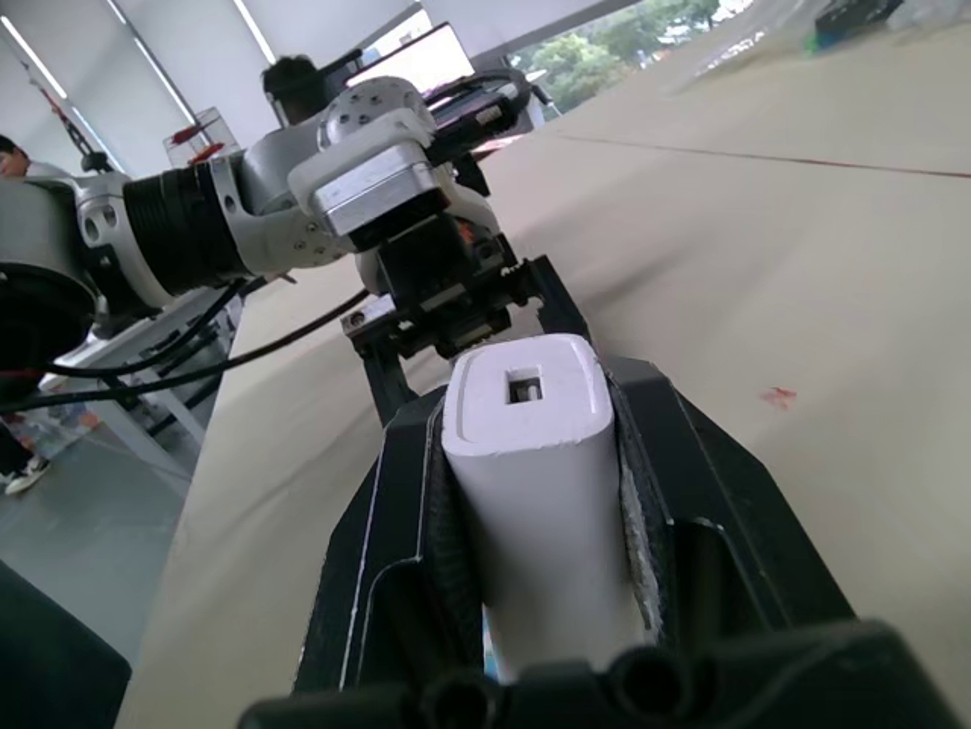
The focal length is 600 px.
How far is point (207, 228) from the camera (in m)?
0.270
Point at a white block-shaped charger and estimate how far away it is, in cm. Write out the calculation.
Pixel: (537, 457)
Opposite edges: (474, 514), (618, 492)
Size in the image = √((618 − 474)² + (514 − 492)²) = 146 px
Physical size ≈ 1.8 cm
Distance = focal length × physical size ÷ size in the image = 600 × 1.8 ÷ 146 = 7.4 cm
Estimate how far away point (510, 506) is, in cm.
7.3
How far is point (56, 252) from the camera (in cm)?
25.4
